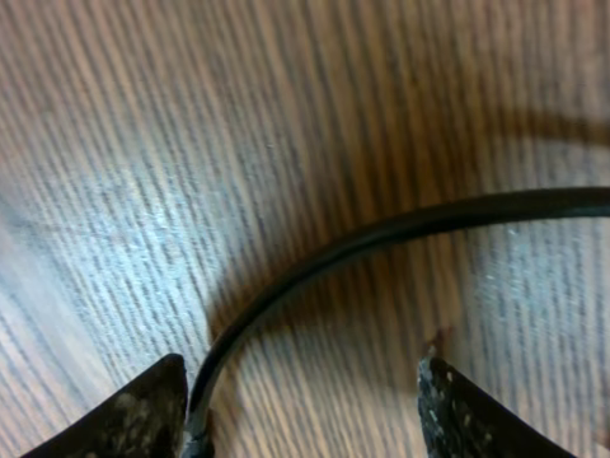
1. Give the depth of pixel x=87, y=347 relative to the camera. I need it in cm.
11.2 centimeters
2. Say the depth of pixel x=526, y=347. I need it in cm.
9.4 centimeters
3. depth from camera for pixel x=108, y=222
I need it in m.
0.097 meters
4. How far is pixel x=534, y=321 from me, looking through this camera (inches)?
3.6 inches
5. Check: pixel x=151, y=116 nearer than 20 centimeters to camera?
yep
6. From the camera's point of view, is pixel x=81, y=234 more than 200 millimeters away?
nope
